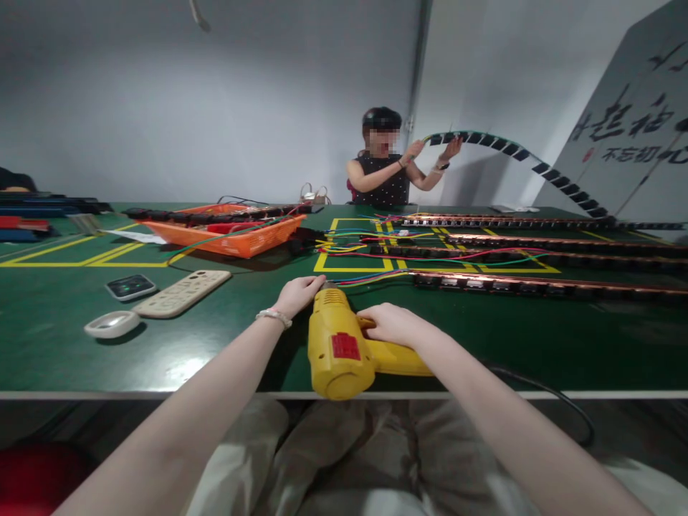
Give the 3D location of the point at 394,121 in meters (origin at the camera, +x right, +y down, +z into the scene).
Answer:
(0.248, -0.879, 1.100)

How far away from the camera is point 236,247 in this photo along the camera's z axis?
603 millimetres

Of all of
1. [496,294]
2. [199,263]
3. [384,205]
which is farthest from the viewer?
[384,205]

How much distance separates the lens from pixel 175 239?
28.46 inches

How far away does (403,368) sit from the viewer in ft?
0.86

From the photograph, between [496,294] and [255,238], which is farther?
[255,238]

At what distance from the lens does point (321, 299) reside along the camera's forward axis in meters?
0.38

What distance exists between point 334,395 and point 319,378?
0.105 ft

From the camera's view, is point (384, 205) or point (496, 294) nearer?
point (496, 294)

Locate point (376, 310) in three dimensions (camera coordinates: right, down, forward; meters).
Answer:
(0.049, 0.102, 0.332)

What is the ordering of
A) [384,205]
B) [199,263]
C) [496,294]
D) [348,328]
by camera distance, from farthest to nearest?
1. [384,205]
2. [199,263]
3. [496,294]
4. [348,328]

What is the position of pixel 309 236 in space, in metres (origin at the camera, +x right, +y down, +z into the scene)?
(-0.103, -0.088, 0.726)

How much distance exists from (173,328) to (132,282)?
0.21 metres

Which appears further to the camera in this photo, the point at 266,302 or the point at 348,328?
the point at 266,302

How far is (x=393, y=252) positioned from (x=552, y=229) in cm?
70.7

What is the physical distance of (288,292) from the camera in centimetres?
40.4

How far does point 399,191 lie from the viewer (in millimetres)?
1317

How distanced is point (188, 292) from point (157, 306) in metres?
0.05

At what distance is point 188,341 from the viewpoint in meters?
0.36

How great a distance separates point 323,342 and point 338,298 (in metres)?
0.11

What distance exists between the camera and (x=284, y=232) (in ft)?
2.32

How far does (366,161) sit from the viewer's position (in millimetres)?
1272

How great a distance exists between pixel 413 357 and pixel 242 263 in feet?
1.65
